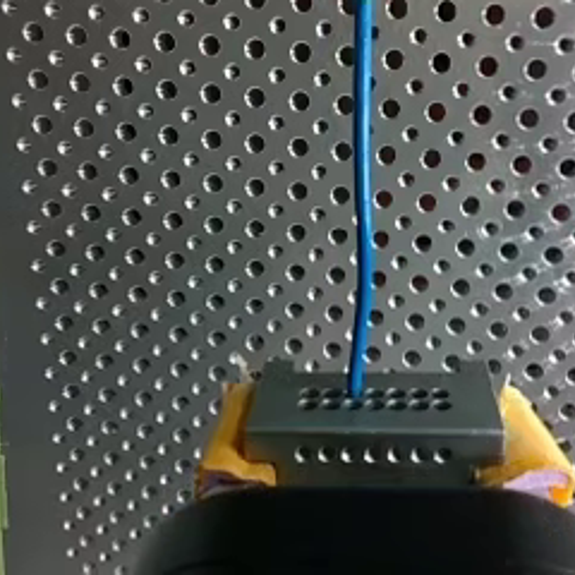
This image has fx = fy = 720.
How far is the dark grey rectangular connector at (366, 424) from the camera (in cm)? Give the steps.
Physical span ≈ 4.0 cm
Opposite edges: (247, 424), (501, 424)
Apparent span = 501 − 247 = 254 px
Depth = focal length × physical span / apparent span = 720 × 4.0 / 254 = 11.3 cm
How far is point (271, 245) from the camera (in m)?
0.346
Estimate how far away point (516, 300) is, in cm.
34.3
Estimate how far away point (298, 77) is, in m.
0.315
